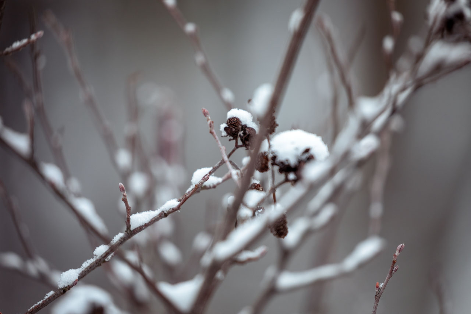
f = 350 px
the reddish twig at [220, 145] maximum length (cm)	7
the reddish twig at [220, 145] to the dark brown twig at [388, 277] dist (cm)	16
